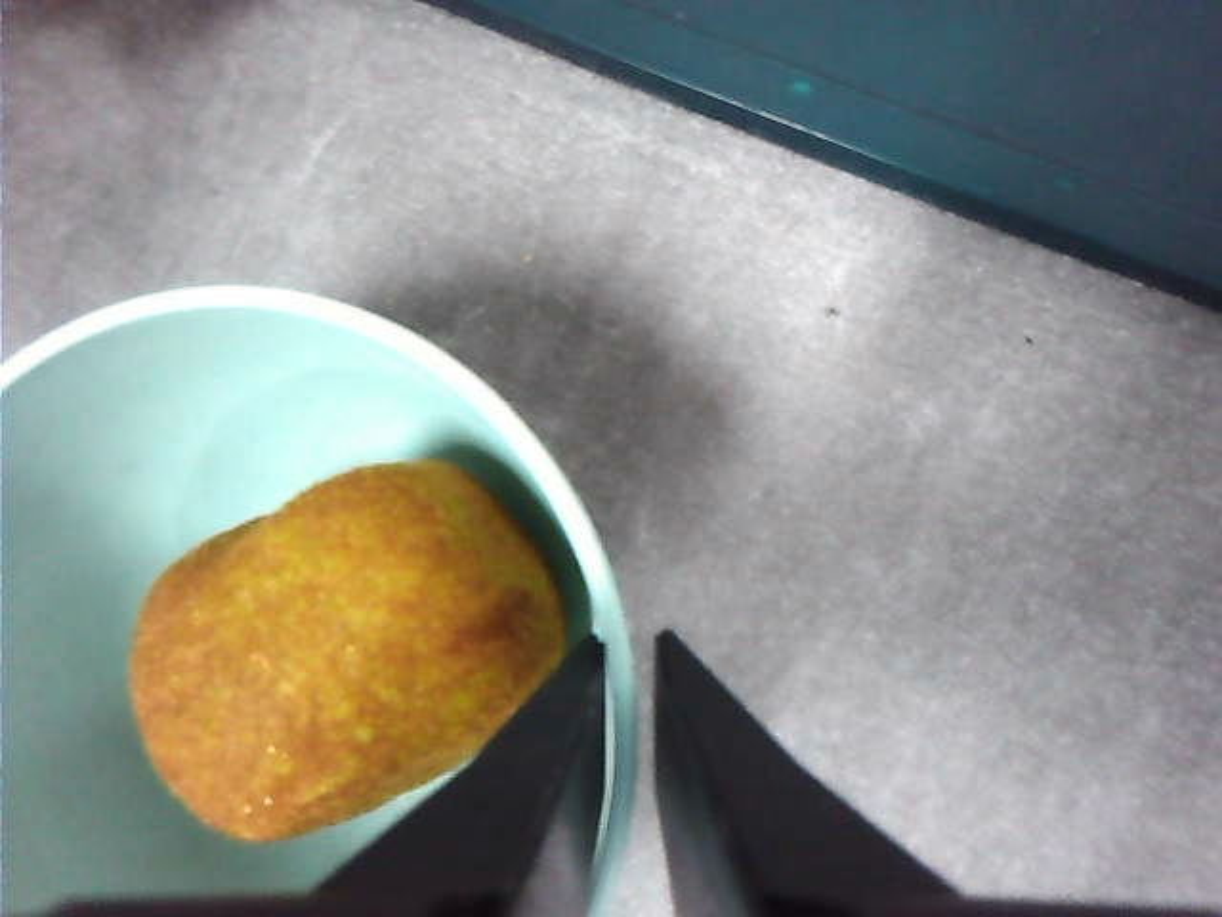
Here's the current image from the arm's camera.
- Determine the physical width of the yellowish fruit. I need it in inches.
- About 1.9 inches.
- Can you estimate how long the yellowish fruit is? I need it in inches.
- About 2.6 inches.
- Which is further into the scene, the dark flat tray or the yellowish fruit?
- The dark flat tray.
